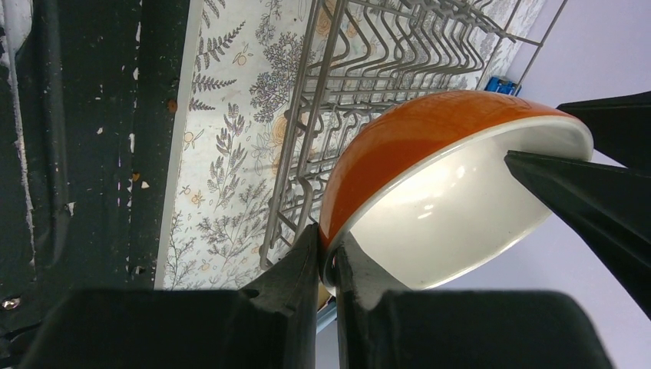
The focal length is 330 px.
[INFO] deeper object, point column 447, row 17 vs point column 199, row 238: Point column 447, row 17.
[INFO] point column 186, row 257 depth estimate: 13 inches.
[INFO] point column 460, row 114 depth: 4 inches.
